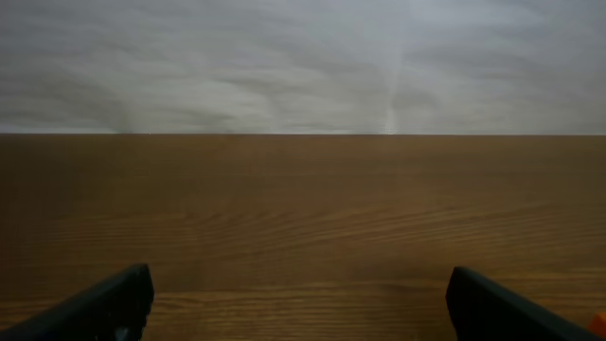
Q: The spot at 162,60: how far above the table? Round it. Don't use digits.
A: fourteen centimetres
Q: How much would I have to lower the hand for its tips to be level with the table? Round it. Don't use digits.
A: eighteen centimetres
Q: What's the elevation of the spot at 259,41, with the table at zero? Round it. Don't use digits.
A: eighteen centimetres
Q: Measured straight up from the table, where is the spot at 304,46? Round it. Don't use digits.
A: seventeen centimetres
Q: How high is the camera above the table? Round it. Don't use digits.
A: twenty-six centimetres
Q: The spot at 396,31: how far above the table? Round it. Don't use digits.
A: twenty centimetres
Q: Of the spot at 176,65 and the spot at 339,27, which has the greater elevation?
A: the spot at 339,27
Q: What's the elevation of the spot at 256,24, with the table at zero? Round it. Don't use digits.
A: twenty-one centimetres
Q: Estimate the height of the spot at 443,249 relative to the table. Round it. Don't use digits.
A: zero centimetres
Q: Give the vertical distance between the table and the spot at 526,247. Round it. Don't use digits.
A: zero centimetres
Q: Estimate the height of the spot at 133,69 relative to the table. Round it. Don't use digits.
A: thirteen centimetres
